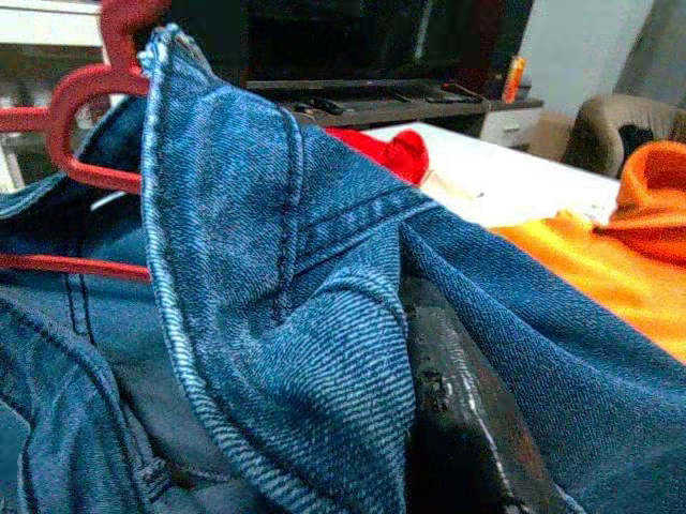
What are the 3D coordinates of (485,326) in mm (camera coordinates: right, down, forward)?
(30, 16, 89)

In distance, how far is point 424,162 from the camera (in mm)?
626

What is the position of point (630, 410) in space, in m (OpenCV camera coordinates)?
(0.058, 0.032, 0.086)

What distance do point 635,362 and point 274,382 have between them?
8.0 centimetres

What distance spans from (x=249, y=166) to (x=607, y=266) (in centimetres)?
27.9

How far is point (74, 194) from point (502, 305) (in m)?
0.151

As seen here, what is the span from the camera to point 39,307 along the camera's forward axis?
0.159 meters

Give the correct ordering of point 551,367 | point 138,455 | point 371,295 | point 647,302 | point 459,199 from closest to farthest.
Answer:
point 371,295
point 551,367
point 138,455
point 647,302
point 459,199

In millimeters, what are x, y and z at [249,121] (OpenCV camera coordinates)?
(-20, -29, 96)

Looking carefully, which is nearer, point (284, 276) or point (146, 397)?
point (284, 276)

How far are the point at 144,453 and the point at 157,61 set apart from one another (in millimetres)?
100

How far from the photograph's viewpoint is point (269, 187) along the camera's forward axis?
0.092 metres

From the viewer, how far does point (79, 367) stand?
0.451 feet

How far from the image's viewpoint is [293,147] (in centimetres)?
9.7

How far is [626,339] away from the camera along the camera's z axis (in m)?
0.094

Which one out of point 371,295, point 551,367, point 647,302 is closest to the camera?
point 371,295

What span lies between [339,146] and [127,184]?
6.8 centimetres

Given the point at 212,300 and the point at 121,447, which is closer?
the point at 212,300

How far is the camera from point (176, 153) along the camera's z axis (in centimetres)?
8.1

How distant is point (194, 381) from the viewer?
5.9cm

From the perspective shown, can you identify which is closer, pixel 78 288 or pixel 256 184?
pixel 256 184

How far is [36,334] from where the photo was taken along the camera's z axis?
0.489 feet
